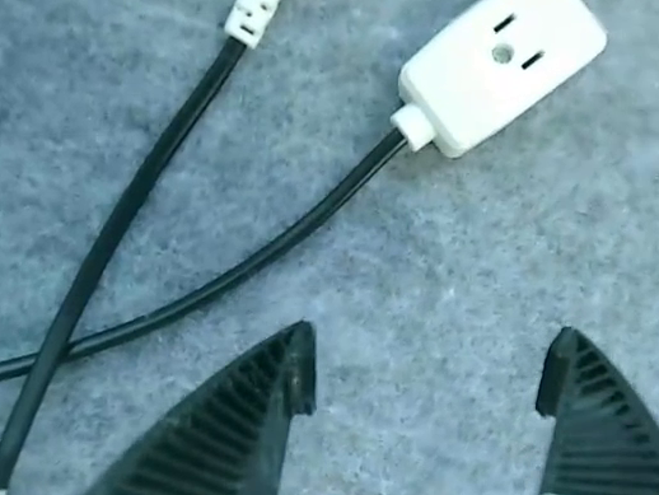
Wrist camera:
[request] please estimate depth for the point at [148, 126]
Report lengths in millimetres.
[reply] 159 mm
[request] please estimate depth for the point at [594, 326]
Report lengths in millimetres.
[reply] 159 mm
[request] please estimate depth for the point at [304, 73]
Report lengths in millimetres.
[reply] 160 mm
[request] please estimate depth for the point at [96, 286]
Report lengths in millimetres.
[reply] 158 mm
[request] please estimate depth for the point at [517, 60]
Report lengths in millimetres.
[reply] 141 mm
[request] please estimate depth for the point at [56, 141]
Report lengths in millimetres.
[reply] 159 mm
